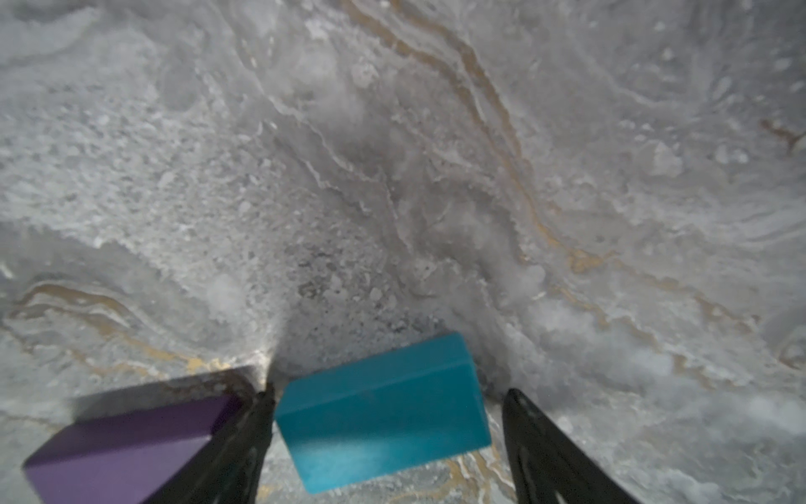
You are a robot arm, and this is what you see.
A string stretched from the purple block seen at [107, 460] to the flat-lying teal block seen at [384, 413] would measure 3in.
